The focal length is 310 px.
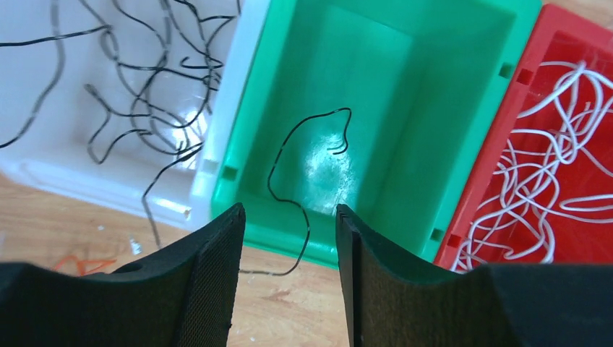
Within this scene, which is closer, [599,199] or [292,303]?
[599,199]

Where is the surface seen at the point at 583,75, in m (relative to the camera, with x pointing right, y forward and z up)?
(0.158, 0.174, 0.054)

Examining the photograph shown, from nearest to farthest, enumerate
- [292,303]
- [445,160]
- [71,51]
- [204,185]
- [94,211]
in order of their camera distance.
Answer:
[204,185], [445,160], [71,51], [94,211], [292,303]

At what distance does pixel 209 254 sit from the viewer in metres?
0.091

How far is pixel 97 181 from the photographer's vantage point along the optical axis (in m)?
0.179

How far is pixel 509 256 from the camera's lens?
0.236 metres

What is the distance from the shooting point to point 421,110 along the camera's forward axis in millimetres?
213

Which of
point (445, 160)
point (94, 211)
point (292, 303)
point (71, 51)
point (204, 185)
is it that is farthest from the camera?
point (292, 303)

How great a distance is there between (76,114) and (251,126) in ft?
0.466

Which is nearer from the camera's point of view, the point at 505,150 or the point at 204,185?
the point at 204,185

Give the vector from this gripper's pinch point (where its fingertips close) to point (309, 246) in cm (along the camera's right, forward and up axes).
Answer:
(0.9, 4.7, -2.8)

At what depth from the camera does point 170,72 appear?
0.674 ft

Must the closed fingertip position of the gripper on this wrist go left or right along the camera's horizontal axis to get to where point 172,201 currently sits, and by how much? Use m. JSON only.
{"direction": "left", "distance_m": 0.072}

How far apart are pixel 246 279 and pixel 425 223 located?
0.478 ft

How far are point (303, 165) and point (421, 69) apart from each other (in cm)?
10.9

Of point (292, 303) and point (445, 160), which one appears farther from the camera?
point (292, 303)

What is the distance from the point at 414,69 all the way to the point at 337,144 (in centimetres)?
7.6

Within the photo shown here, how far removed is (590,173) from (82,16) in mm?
340

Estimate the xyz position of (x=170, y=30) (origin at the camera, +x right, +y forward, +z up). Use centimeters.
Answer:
(-8.6, 20.0, 9.2)

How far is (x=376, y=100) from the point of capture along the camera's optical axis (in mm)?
225

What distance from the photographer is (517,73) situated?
0.153m

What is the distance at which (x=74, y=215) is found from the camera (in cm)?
22.4

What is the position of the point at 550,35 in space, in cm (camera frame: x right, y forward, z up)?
(11.9, 14.9, 6.6)

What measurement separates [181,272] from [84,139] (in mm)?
190

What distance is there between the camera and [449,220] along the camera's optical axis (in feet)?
0.539

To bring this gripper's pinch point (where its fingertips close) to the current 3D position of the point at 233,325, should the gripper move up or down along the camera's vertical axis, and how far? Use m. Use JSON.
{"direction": "down", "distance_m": 0.107}

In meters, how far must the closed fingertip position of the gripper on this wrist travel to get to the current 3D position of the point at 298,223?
0.064
